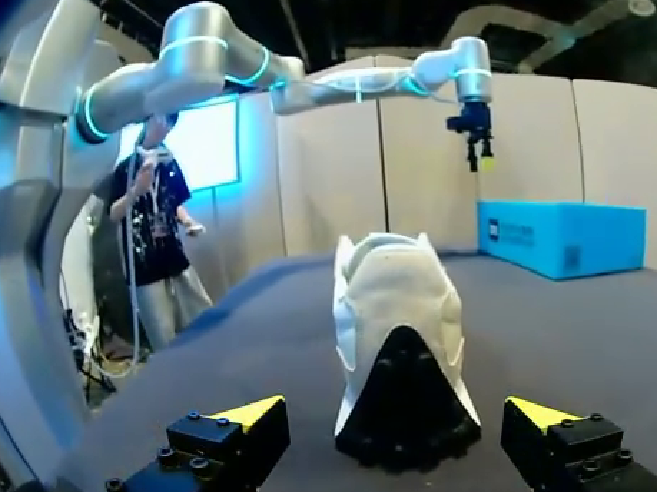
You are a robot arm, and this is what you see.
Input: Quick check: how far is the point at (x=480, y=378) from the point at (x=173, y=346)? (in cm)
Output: That's roughly 38.8 centimetres.
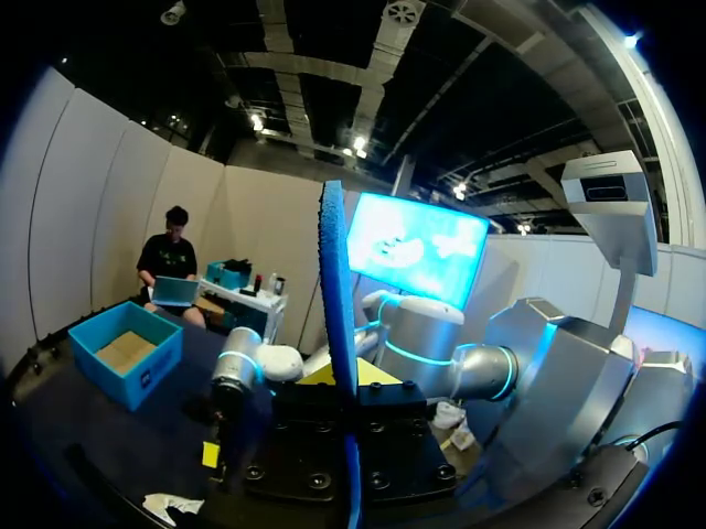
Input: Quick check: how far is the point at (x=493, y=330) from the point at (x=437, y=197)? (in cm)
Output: That's roughly 620.2 centimetres.
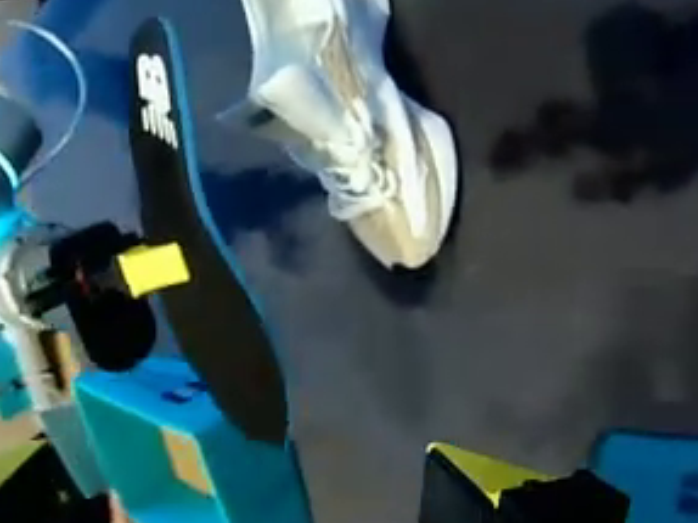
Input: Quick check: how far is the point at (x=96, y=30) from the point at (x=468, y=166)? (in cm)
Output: That's roughly 57.3 centimetres.
